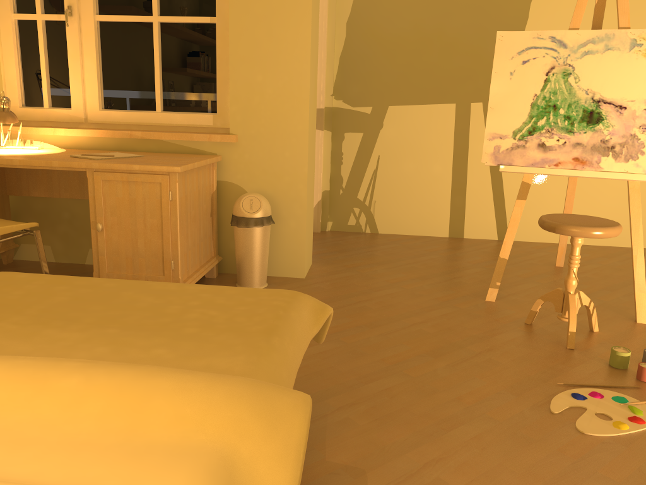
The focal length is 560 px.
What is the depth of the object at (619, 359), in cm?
232.5
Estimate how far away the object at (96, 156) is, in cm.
287.2
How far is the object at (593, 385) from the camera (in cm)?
214.9
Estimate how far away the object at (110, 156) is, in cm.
293.8
